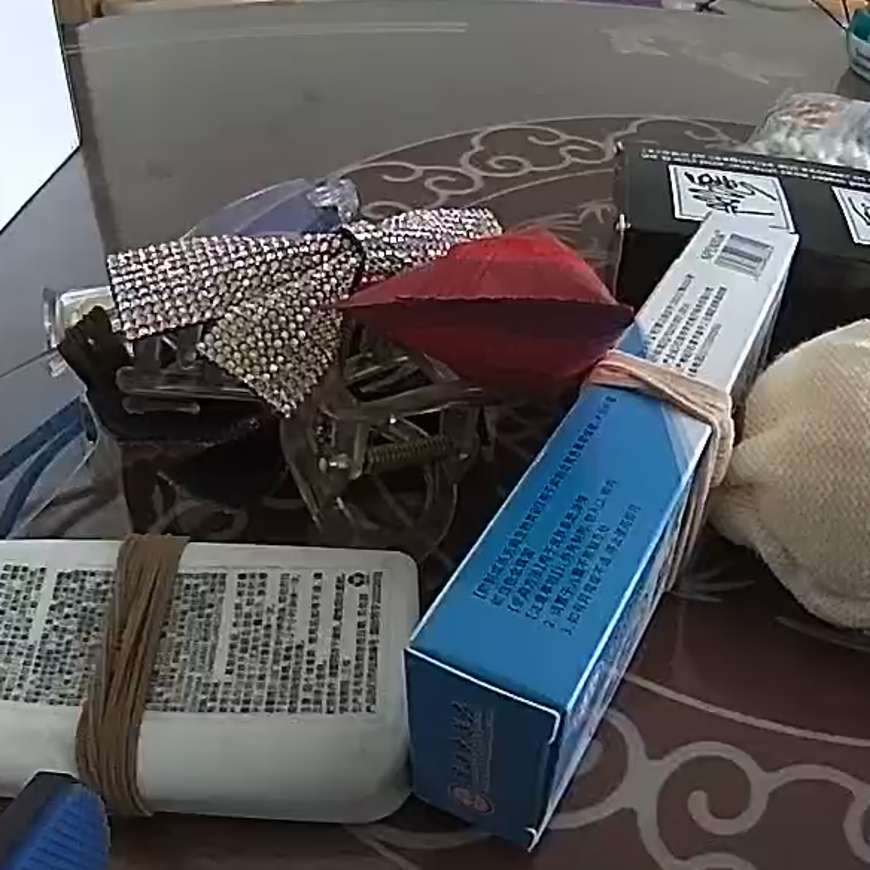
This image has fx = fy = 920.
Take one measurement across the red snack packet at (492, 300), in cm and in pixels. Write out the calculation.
Real span ≈ 2.4 cm
Opposite edges: (456, 372), (529, 231)
Span in pixels = √((529 − 456)² + (372 − 231)²) = 159 px
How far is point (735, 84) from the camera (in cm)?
35.2
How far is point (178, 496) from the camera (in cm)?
17.7
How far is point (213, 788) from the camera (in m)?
0.12
